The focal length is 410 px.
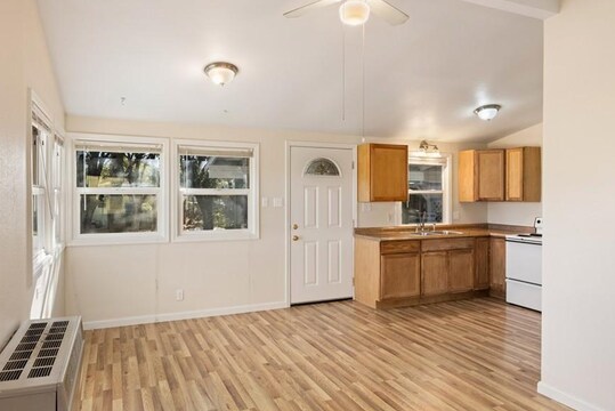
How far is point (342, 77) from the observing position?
384 cm

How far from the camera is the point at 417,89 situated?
13.8 feet

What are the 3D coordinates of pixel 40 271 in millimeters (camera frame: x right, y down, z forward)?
(-1752, 430, 2694)

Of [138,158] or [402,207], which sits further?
[402,207]

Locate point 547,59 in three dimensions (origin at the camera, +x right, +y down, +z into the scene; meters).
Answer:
(1.61, -0.98, 2.79)

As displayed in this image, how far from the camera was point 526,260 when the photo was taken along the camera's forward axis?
5.13 meters

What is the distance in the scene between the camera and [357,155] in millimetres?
5559

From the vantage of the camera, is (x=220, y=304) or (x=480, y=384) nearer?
(x=480, y=384)

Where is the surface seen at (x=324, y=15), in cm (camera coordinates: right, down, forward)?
(12, -133, 288)

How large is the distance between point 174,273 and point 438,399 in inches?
119

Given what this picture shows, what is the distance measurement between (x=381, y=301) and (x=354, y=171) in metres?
1.72

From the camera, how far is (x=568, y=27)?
105 inches

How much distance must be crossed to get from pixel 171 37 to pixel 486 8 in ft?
7.42

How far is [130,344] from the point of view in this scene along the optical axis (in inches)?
151

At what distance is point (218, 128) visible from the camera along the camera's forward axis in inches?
188

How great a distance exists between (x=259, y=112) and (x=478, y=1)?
100.0 inches

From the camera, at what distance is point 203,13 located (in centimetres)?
270

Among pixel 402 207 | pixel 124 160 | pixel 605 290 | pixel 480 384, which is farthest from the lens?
pixel 402 207

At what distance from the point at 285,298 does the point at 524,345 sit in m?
2.62

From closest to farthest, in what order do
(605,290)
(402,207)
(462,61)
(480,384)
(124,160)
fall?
(605,290) → (480,384) → (462,61) → (124,160) → (402,207)

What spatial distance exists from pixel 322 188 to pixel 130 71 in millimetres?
2738

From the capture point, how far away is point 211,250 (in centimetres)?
478

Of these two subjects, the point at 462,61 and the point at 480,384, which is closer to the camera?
the point at 480,384
